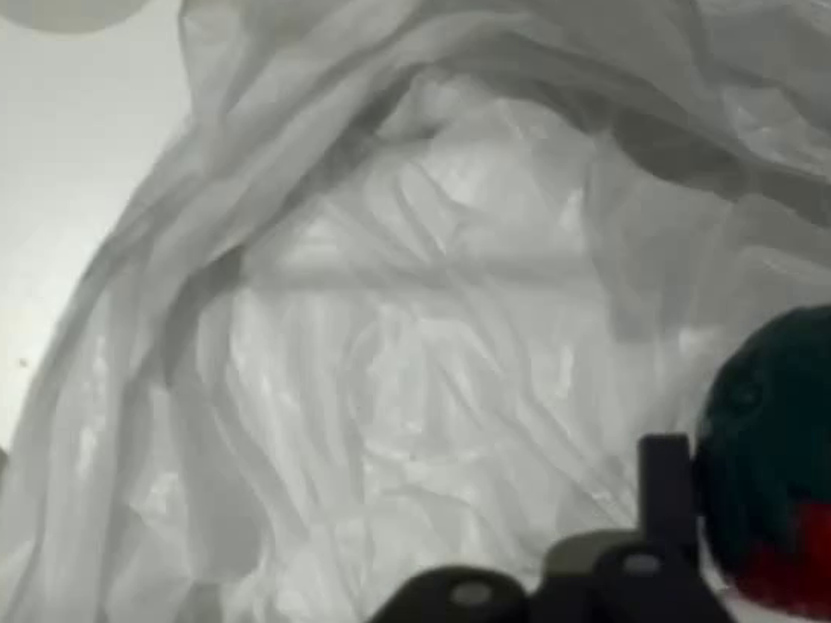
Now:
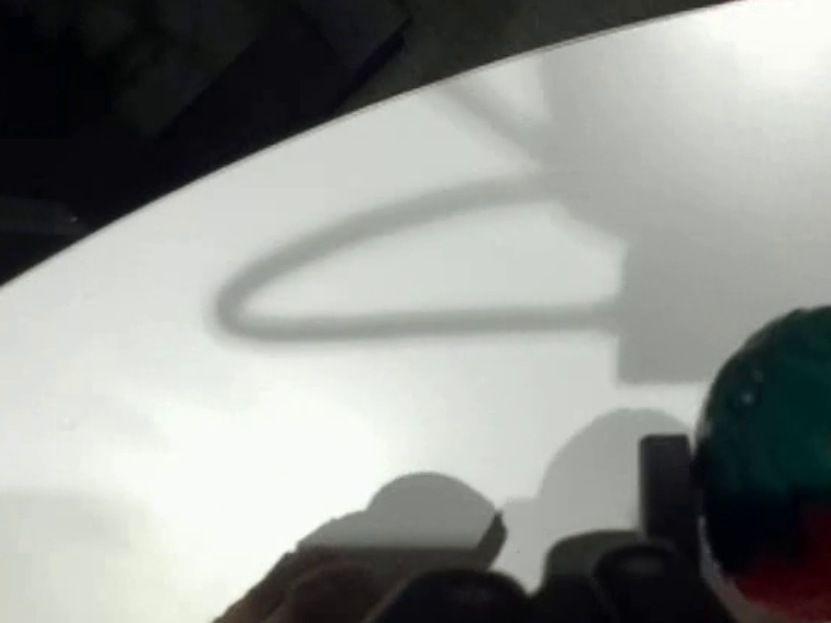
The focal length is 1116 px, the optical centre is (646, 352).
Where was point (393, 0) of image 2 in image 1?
out of view
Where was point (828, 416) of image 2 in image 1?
moved
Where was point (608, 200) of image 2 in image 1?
out of view
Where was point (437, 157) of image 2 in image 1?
out of view
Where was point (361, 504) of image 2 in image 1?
out of view
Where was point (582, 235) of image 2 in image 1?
out of view
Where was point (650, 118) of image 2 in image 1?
out of view
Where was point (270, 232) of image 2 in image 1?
out of view
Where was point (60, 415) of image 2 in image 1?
out of view
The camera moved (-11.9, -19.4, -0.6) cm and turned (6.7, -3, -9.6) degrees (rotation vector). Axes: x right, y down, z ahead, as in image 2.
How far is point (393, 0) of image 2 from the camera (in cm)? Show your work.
In image 1: out of view, so can't triangulate
Depth by eye: about 93.7 cm
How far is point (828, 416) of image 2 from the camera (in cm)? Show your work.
In image 1: it moved, so can't triangulate
Depth by eye: about 14.7 cm
